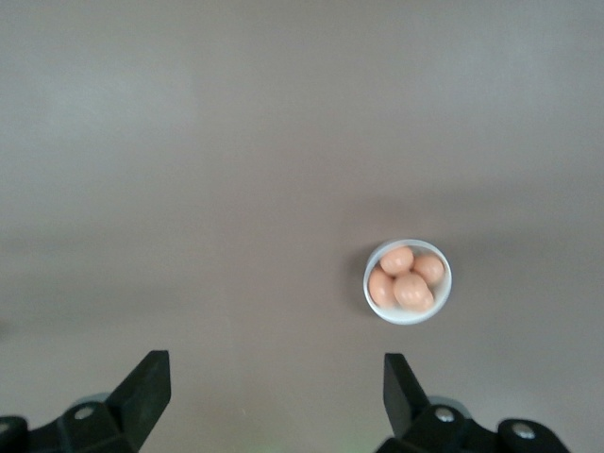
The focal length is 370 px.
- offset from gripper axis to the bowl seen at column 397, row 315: right 0.142 m; down 0.099 m
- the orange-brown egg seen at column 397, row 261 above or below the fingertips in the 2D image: above
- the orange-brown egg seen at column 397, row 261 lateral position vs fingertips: right 0.136 m
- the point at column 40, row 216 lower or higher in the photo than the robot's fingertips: higher
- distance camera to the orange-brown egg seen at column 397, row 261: 0.477 m
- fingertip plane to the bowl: 0.326 m
